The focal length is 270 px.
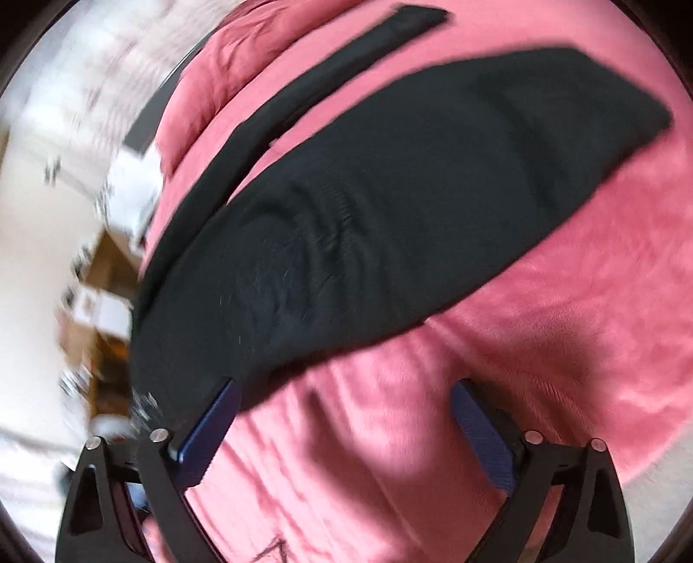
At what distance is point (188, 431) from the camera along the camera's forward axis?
0.209 feet

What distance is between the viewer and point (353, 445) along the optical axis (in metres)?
0.10

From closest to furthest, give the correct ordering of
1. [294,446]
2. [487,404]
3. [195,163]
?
[487,404]
[294,446]
[195,163]

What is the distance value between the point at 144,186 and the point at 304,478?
6.735ft

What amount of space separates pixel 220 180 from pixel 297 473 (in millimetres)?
318

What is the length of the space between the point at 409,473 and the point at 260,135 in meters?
0.36

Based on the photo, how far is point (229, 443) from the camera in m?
0.14

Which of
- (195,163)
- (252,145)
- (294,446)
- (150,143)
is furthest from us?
(150,143)

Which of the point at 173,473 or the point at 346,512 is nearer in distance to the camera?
the point at 173,473

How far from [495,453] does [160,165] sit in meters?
1.30

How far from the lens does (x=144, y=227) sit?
1.38 meters

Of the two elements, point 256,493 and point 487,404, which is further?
point 256,493

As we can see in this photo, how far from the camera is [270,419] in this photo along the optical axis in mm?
131

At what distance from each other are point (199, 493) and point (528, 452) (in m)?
0.23

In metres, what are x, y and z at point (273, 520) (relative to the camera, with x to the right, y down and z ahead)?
(-0.040, 0.121, 0.106)

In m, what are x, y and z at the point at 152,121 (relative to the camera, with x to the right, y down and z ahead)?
(-1.220, -1.156, 1.042)

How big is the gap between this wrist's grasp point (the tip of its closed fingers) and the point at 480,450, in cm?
7.6

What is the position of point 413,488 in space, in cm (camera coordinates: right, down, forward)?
(2.6, 7.1, 8.1)

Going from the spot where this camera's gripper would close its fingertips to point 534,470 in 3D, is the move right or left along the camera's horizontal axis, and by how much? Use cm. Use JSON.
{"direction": "right", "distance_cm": 4.7}

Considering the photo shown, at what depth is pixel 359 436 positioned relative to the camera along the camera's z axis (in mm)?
100

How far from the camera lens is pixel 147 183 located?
1330 mm

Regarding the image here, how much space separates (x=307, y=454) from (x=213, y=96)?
1141 mm

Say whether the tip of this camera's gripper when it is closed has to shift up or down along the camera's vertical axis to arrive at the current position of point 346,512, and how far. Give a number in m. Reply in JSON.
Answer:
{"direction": "down", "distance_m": 0.054}

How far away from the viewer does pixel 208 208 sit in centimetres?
28.3

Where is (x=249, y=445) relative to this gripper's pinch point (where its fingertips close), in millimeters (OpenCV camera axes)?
(-57, 48, 4)

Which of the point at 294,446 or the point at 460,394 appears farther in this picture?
the point at 294,446

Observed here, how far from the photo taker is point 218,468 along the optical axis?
0.14m
